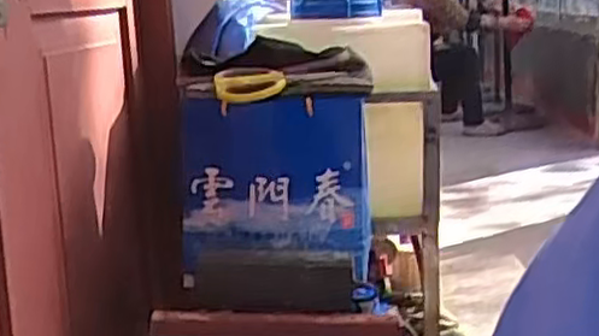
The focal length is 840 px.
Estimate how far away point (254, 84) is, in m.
1.144
